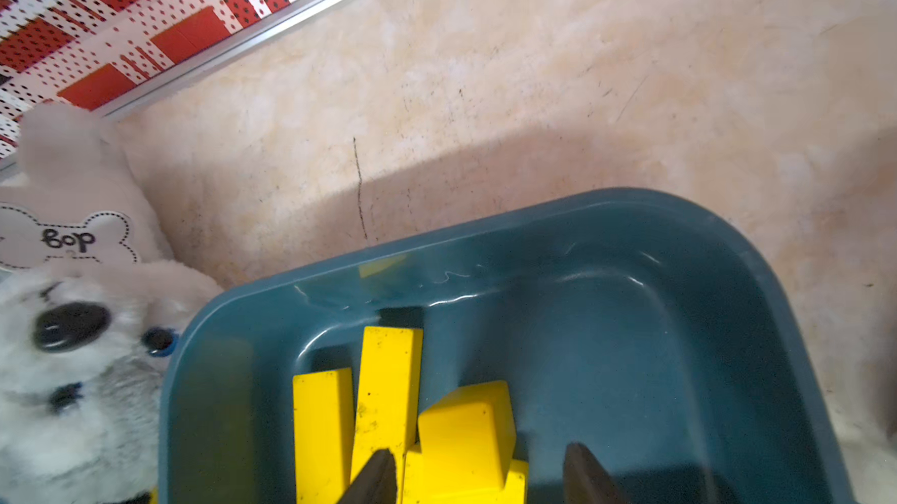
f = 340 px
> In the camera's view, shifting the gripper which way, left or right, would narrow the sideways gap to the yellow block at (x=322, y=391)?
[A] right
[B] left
B
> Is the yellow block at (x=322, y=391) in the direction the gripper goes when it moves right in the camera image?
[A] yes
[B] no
B
